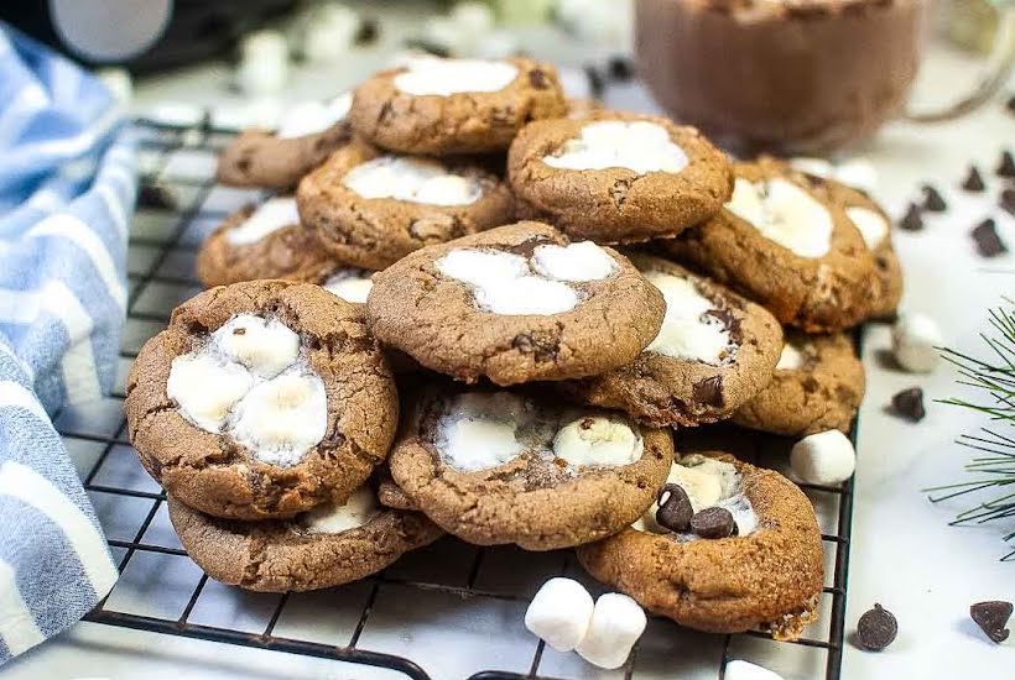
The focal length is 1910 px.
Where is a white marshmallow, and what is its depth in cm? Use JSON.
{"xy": [620, 148], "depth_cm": 51.7}
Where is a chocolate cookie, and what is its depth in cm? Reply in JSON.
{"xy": [515, 307], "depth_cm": 46.5}
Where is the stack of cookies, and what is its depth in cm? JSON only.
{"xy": [510, 349], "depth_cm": 44.9}
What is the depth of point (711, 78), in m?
0.632
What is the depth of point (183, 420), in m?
0.468
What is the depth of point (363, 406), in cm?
46.6
